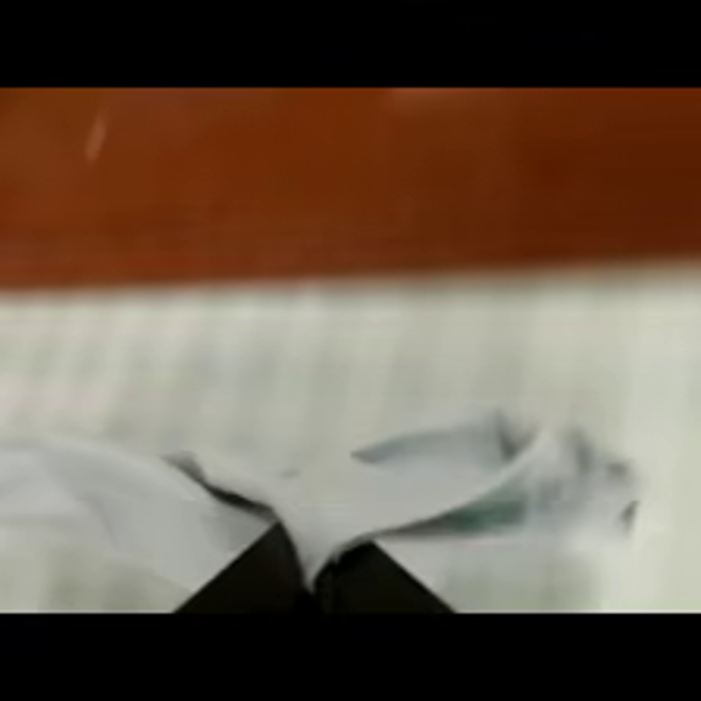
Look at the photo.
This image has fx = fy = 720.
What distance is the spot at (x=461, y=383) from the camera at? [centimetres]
55.4 cm

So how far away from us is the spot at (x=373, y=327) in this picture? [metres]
0.600 m

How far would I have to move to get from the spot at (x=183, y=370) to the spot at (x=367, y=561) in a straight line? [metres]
0.541 m

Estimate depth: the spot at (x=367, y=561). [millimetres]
156 mm

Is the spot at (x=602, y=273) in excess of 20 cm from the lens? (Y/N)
Y

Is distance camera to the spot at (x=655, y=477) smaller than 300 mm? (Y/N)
N

